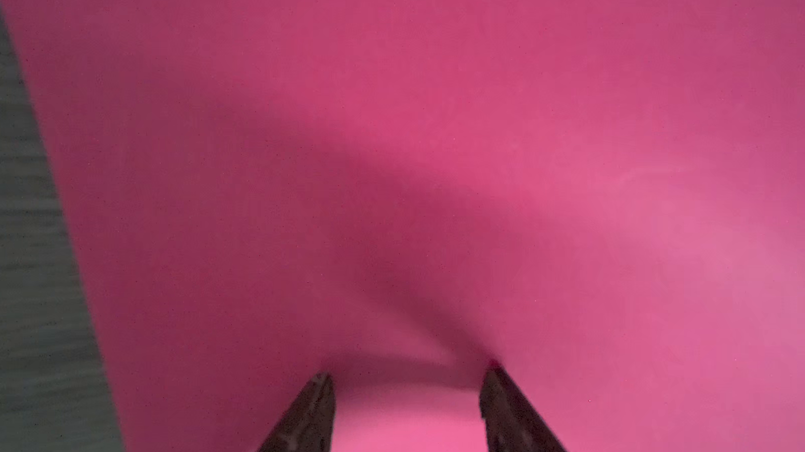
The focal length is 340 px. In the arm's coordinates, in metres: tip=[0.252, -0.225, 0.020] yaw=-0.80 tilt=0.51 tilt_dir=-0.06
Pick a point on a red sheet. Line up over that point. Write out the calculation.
Red sheet: at (600, 163)
Spot straight below the gripper: (401, 393)
Gap right in the picture ≈ 0.032 m
Gap up in the picture ≈ 0.061 m
Picture right, in the arm's axes = (cos(yaw), sin(yaw)) = (cos(-0.80), sin(-0.80)) = (0.697, -0.717)
Picture up, in the arm's axes = (-sin(yaw), cos(yaw)) = (0.717, 0.697)
Move = gap right × picture right + gap up × picture up = 0.032 × (0.697, -0.717) + 0.061 × (0.717, 0.697) = (0.066, 0.020) m
Goal = tip + move = (0.252, -0.225) + (0.066, 0.020) = (0.318, -0.205) m
Length of the move = √(0.066² + 0.020²) = 0.069 m
Lined up before moving (within 0.02 m)? 0.069 ≥ 0.02, so no
